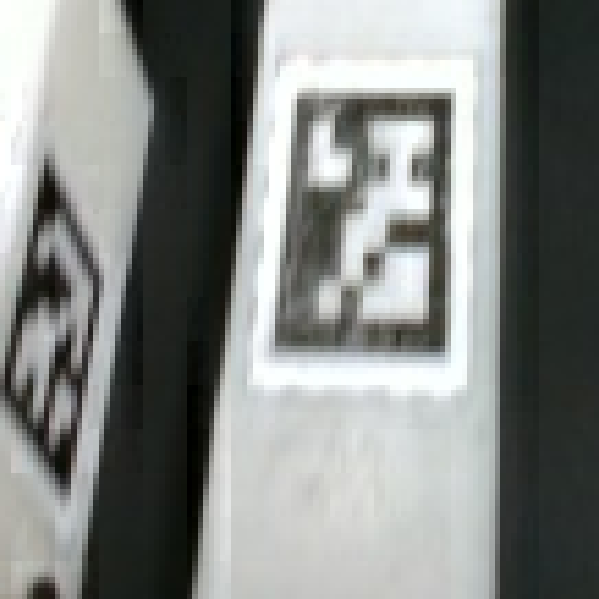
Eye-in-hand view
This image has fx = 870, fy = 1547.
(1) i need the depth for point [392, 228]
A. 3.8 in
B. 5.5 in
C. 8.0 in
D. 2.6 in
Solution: A.
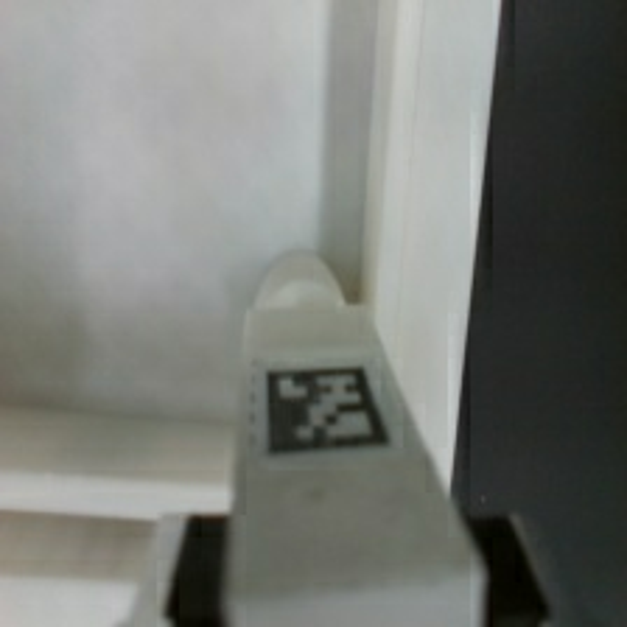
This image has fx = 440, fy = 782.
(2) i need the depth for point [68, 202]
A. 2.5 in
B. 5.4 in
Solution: B.
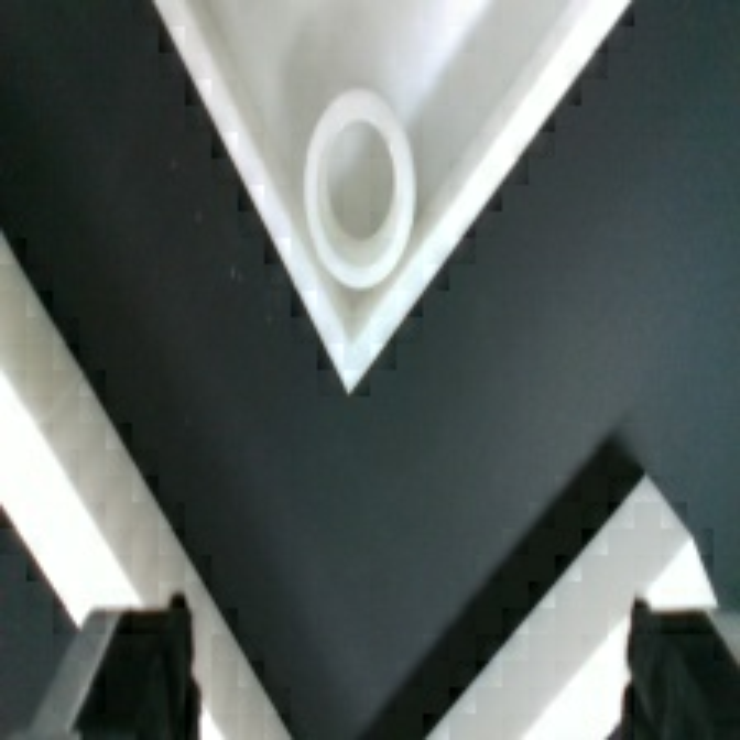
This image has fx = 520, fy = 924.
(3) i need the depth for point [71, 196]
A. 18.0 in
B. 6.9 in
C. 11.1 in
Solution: B.
